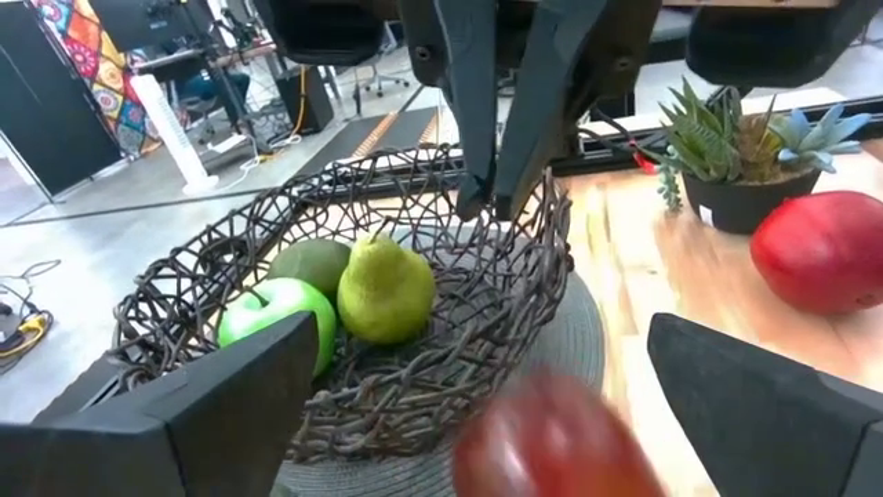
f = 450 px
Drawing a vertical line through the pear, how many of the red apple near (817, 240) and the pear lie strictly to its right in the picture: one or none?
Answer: one
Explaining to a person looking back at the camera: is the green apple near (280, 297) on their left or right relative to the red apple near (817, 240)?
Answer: right
